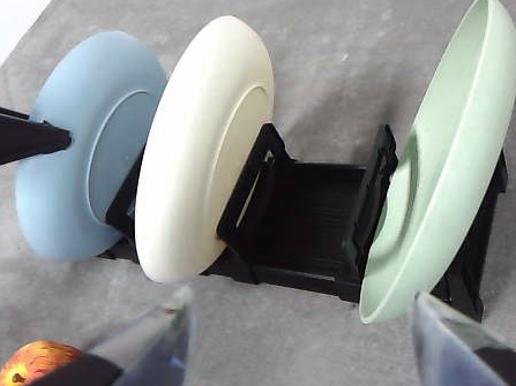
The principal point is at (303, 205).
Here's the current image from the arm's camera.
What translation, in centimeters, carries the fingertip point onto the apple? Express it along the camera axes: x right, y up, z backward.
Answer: -19.7, -8.8, -25.6
